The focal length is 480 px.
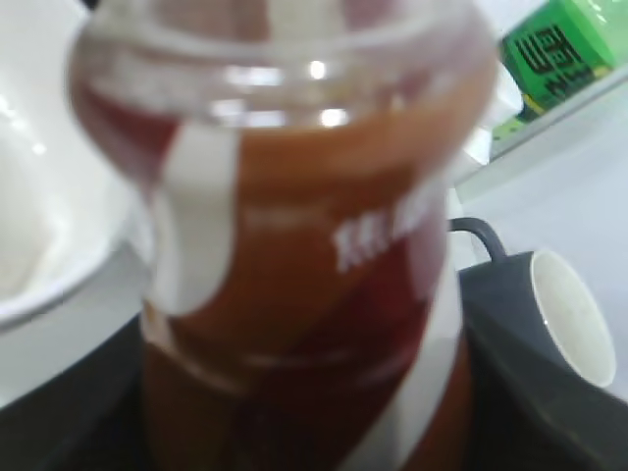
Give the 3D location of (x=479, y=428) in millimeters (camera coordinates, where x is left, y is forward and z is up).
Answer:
(-29, 85, -37)

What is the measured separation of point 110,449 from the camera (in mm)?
73

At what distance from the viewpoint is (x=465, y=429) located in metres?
0.086

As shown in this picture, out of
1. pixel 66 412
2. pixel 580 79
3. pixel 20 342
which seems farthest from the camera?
pixel 580 79

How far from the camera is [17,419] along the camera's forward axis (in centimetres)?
6.7

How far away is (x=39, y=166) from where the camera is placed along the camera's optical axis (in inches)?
8.99

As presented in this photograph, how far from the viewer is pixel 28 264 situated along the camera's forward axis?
0.199 meters

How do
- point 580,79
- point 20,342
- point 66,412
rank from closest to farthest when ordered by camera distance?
1. point 66,412
2. point 20,342
3. point 580,79

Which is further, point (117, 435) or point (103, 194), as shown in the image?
point (103, 194)

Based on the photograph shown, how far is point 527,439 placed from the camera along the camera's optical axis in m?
0.066

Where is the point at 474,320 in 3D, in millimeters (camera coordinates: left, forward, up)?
(-31, 96, -20)

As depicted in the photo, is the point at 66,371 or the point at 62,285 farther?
the point at 62,285

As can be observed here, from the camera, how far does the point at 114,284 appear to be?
0.212 metres

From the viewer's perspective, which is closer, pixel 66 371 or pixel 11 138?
pixel 66 371

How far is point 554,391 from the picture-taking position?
72mm

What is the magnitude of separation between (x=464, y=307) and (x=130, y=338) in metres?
0.067

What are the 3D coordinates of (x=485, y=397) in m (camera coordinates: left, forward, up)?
(-0.028, 0.081, -0.030)

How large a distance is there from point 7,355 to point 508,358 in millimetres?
174

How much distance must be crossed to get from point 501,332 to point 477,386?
0.043 feet

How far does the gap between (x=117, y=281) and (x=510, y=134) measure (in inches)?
12.66

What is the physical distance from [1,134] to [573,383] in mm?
252

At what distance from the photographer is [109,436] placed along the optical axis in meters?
0.072
